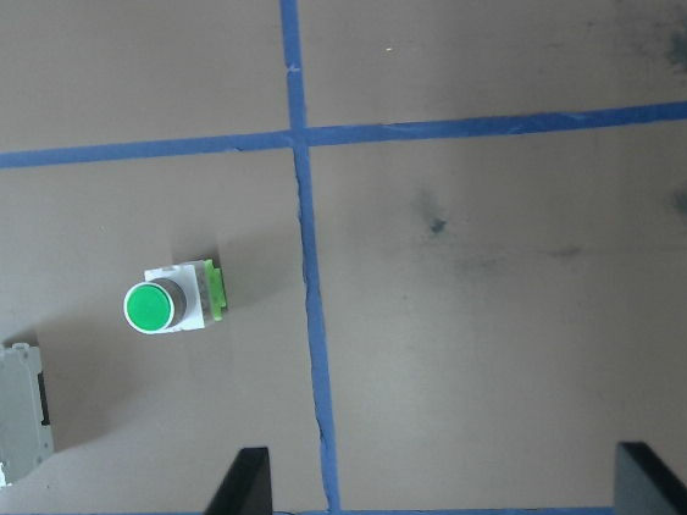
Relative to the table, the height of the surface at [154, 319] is 6.1 centimetres.
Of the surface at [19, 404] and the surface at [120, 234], the surface at [120, 234] is lower.
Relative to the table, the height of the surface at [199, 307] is 3.7 centimetres.
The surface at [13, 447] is 3.5 centimetres above the table.
